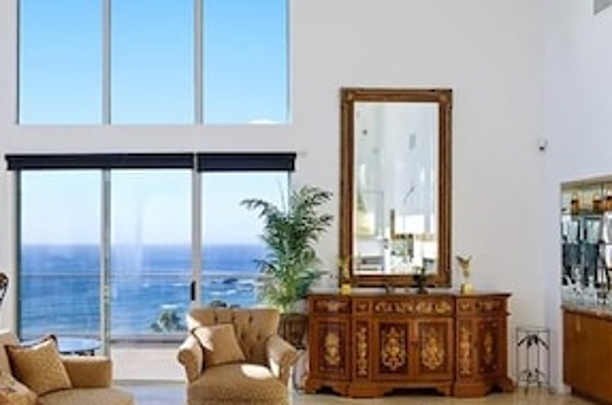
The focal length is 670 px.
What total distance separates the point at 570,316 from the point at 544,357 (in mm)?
709

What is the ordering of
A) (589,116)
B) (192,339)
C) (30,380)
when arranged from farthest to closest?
(589,116), (192,339), (30,380)

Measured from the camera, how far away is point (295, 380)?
7036 millimetres

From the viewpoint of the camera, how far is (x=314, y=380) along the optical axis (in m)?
6.82

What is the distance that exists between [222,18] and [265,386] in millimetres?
4553

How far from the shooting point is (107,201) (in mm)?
7426

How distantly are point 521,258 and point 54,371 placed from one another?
5276 millimetres

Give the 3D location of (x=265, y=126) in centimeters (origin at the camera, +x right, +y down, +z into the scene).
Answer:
(-47, -82, 753)

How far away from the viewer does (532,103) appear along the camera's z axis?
7845mm

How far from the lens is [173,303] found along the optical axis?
7.58 m

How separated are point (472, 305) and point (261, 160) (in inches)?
105

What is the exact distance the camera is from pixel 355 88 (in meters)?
7.62

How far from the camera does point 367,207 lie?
24.9 ft

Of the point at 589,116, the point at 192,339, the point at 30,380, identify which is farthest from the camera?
the point at 589,116

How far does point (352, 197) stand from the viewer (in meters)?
7.55

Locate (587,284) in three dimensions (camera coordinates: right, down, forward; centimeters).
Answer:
(275, 84, 711)

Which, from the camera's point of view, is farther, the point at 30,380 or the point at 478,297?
the point at 478,297

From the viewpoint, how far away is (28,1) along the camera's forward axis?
7.56 m

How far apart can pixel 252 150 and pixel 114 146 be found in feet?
5.03

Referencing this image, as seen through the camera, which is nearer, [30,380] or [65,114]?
[30,380]

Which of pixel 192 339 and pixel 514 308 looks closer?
pixel 192 339

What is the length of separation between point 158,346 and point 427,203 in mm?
3453

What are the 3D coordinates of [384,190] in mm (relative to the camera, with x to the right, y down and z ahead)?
(830, -108, 7632)
